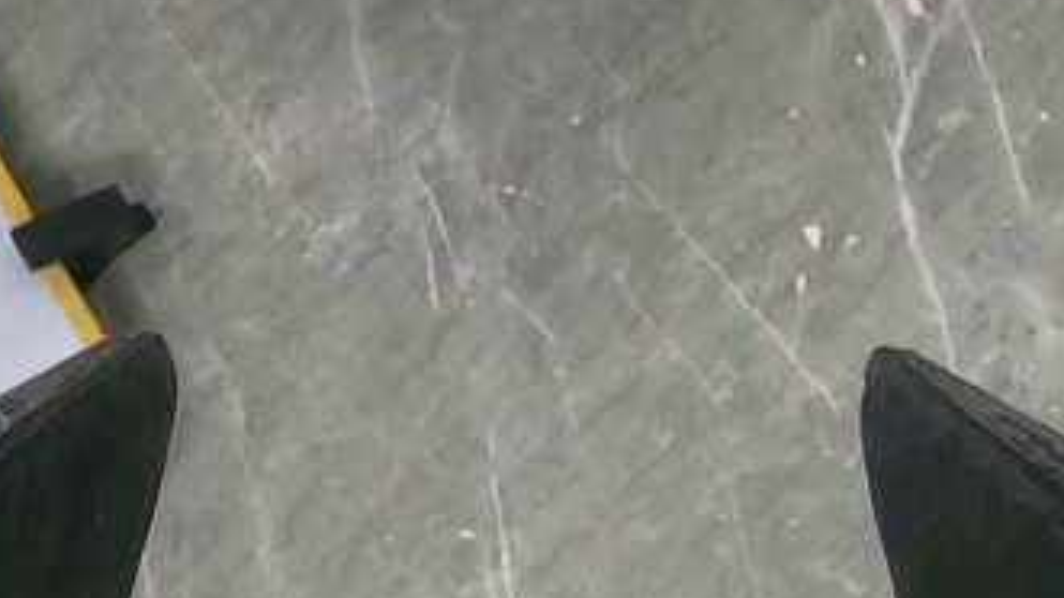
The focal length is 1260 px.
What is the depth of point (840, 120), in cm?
33.9
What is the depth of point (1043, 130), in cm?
33.1
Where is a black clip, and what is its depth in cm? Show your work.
Pixel: (81, 236)
Edge pixels: (32, 268), (141, 206)
Size in pixels = sqrt((141 - 32)^2 + (268 - 206)^2) = 125 px
Physical size: about 3.3 cm
Distance from the camera = focal length * physical size / size in pixels = 1260 * 3.3 / 125 = 33.3 cm
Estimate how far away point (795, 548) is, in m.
0.337
